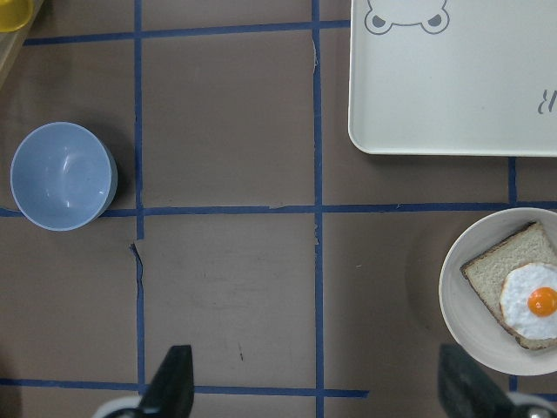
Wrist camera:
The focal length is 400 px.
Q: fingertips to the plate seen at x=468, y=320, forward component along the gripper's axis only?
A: Around 333 mm
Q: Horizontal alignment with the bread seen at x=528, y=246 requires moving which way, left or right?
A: Right
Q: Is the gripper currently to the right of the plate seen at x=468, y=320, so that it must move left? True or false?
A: False
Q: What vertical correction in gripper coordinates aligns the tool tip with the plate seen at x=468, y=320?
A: Down by 117 mm
